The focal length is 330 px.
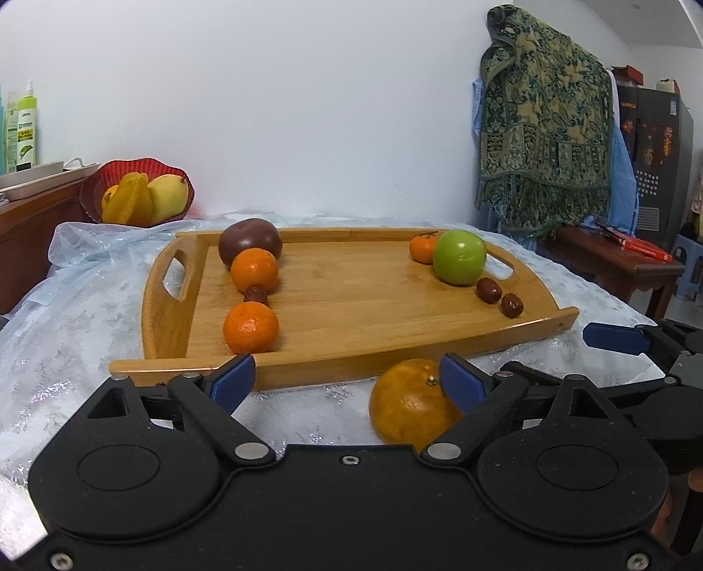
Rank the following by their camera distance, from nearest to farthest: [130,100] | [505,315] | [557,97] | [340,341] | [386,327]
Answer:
[340,341], [386,327], [505,315], [130,100], [557,97]

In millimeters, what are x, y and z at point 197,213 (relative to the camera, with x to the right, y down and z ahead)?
(-340, -143, 670)

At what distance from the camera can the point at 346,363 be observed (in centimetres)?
19.3

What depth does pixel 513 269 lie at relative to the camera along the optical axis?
1.107 feet

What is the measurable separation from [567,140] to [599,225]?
0.276 meters

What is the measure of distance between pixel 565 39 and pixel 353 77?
0.755 metres

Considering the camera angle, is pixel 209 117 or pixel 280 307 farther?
pixel 209 117

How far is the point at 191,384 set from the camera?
0.292 ft

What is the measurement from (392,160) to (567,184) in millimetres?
525

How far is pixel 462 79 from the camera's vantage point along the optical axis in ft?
2.355

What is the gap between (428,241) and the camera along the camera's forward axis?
0.381 meters

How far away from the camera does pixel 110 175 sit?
502mm

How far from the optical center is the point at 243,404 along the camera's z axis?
0.579 feet

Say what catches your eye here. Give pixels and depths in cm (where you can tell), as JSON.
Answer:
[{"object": "wooden tray", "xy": [352, 308], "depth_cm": 27.9}, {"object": "dark purple fruit", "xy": [251, 242], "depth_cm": 30.4}, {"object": "date", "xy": [256, 294]}, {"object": "red bowl", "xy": [95, 189], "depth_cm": 43.8}, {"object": "green apple", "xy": [458, 257], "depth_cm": 32.1}, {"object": "low wooden table", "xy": [614, 259], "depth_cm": 55.8}]

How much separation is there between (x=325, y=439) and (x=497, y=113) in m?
0.879

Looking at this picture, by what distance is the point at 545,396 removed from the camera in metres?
0.083

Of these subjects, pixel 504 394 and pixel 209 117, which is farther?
pixel 209 117

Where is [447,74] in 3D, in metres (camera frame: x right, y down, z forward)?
(0.252, -0.521, 0.703)
